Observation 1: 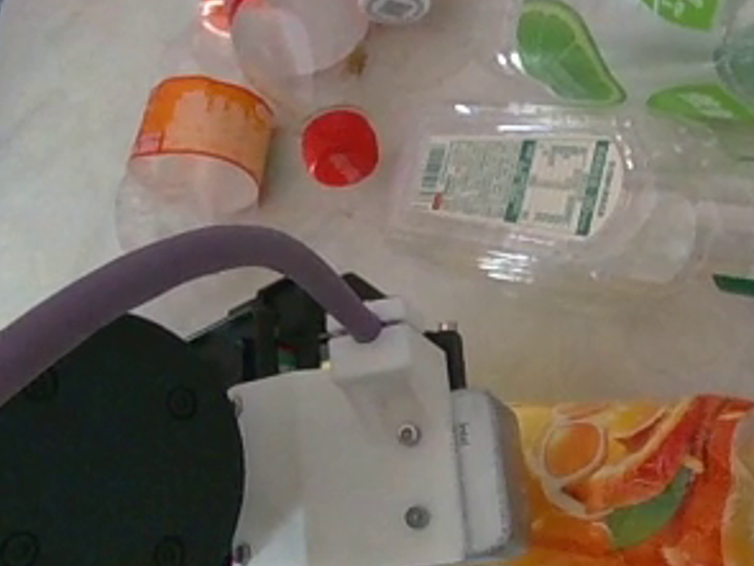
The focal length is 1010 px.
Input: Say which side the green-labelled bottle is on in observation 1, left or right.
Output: Right.
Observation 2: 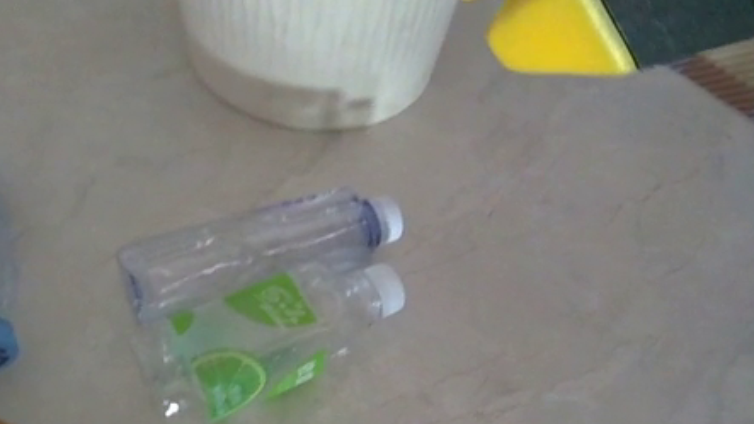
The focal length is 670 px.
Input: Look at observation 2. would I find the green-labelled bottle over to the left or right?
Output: Left.
